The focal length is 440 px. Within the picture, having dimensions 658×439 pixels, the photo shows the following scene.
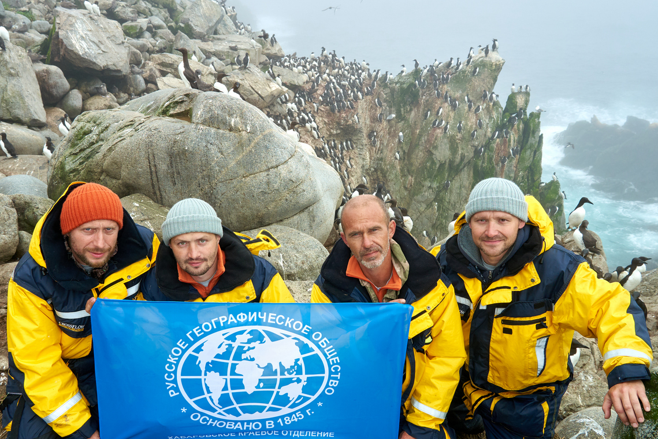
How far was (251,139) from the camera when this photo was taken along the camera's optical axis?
26.3 feet

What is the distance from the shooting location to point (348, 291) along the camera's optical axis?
3.43m

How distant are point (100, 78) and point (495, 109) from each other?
3356cm

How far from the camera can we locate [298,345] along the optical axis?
314cm

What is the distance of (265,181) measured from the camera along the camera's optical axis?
8.05 m

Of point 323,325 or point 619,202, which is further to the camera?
point 619,202

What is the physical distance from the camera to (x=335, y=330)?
313 cm

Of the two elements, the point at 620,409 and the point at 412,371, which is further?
the point at 412,371

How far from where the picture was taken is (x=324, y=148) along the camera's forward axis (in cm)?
2297

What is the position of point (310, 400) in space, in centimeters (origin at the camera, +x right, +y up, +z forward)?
(-14, -135, 321)

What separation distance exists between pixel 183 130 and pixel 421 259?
5905 millimetres

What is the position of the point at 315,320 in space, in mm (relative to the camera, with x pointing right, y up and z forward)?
(-102, -727, 3120)

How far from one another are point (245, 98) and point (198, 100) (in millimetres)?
14333

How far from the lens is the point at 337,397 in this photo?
10.5 feet

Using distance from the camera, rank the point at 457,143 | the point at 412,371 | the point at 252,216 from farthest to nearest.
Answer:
1. the point at 457,143
2. the point at 252,216
3. the point at 412,371

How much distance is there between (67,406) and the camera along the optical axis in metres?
3.12

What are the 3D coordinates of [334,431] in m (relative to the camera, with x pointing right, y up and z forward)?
(0.04, -1.61, 3.26)

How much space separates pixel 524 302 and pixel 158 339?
2.71 m

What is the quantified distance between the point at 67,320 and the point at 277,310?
167 cm

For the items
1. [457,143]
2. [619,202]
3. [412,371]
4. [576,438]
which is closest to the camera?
[412,371]

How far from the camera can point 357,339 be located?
314cm

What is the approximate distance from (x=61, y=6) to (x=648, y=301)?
36.0 metres

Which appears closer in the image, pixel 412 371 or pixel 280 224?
pixel 412 371
